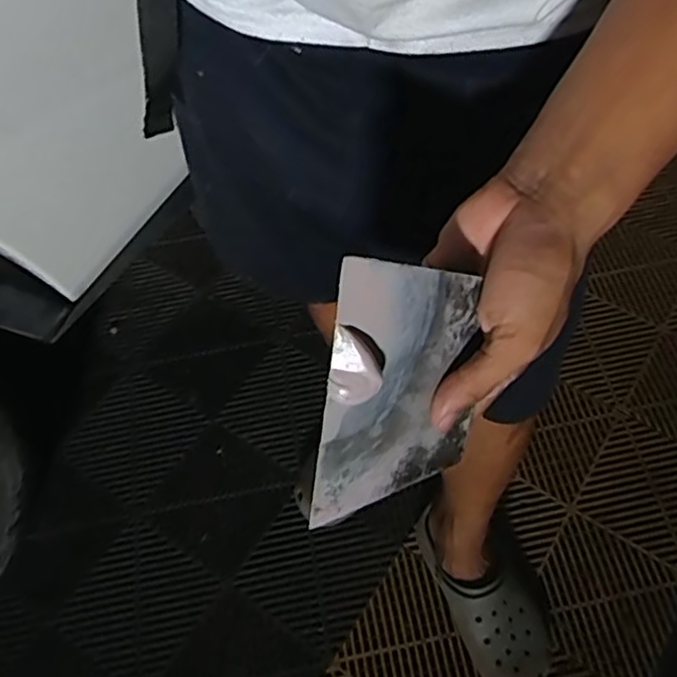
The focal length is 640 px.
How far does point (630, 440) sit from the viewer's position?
3.548 feet

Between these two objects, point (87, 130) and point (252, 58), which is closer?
point (252, 58)

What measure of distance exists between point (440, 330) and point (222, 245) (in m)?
0.483

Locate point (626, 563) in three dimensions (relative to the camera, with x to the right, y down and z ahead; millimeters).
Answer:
(425, 332, 941)

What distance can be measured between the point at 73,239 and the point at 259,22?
16.52 inches

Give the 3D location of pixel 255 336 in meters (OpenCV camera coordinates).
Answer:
(-0.155, -0.005, 1.199)

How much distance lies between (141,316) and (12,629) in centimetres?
56.7

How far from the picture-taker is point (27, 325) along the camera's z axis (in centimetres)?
72.2

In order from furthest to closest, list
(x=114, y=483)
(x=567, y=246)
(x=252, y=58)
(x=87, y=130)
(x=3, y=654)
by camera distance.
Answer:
1. (x=114, y=483)
2. (x=3, y=654)
3. (x=87, y=130)
4. (x=252, y=58)
5. (x=567, y=246)

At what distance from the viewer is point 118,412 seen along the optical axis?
1150 millimetres

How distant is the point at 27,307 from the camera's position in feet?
2.338

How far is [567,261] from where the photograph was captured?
304mm

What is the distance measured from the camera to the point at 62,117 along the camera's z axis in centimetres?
63.3

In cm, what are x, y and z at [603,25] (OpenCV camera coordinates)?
(13.5, -16.0, 32.4)

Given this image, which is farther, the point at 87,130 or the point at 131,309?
the point at 131,309

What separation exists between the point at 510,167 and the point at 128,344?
3.368ft

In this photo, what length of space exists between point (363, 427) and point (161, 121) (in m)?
0.320

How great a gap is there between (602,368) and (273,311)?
610mm

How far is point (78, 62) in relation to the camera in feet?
2.028

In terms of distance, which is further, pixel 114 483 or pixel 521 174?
pixel 114 483

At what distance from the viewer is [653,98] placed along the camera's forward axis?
0.958 feet

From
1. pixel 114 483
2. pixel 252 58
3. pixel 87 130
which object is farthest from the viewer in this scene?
pixel 114 483

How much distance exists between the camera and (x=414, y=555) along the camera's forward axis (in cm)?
99.5
